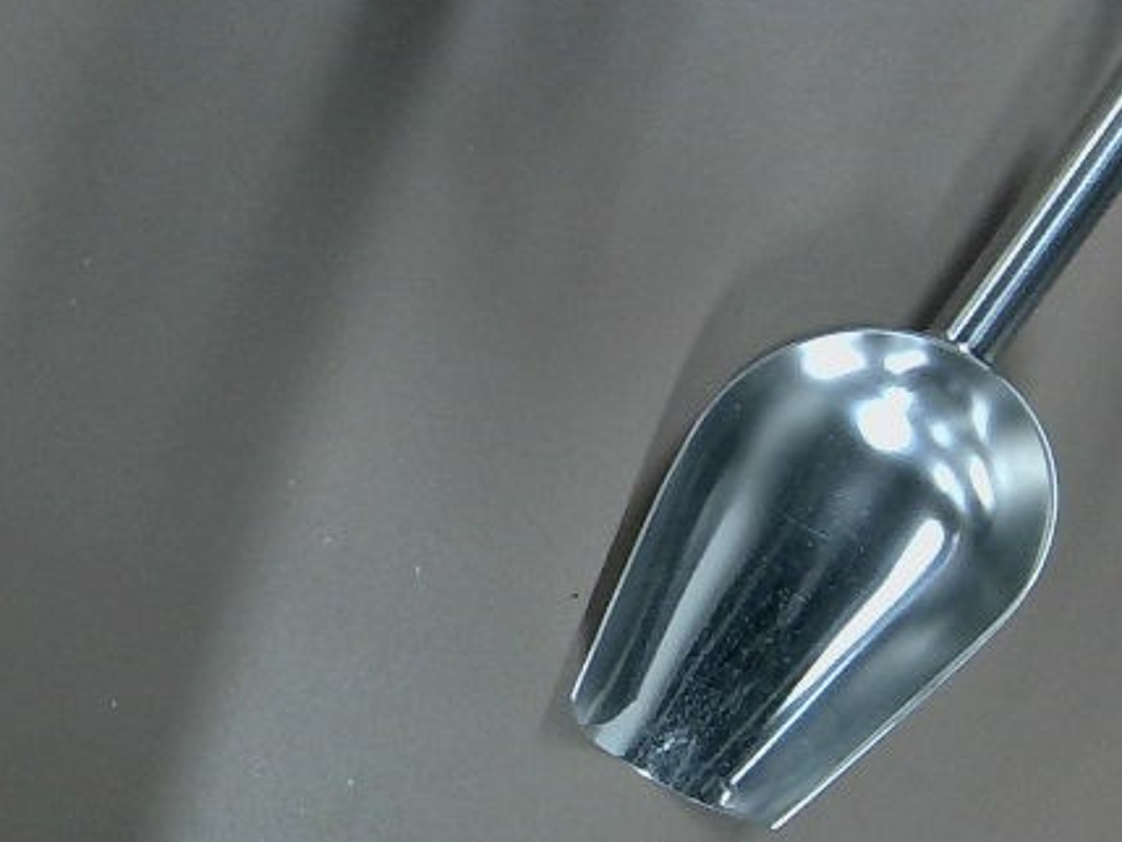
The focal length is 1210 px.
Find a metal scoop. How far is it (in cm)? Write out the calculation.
Position in the image: (846, 529)
Edges: (842, 330), (1050, 537)
Apparent size = √((1050 - 842)² + (537 - 330)²) = 293 px
Real size ≈ 7.6 cm
Depth = focal length · real size / apparent size = 1210 · 7.6 / 293 = 31.4 cm
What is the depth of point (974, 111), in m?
0.346
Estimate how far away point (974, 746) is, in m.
0.357
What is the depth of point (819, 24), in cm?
34.2
